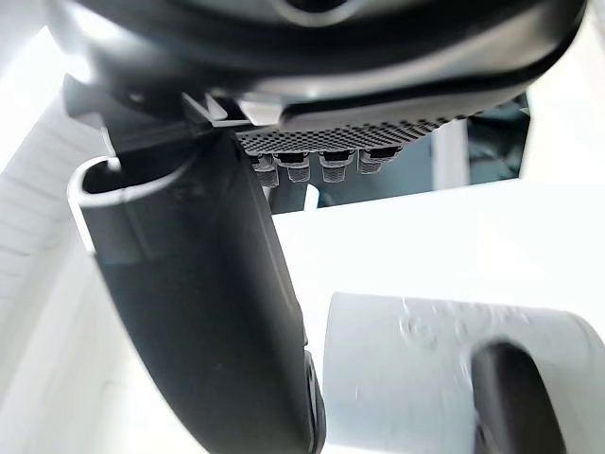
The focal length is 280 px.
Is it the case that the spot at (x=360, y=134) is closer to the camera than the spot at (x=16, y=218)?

Yes.

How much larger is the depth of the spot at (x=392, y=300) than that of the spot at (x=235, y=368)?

7 cm.

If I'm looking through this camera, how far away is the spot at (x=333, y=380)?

11 cm.

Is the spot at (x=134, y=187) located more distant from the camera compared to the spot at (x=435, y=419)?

No.

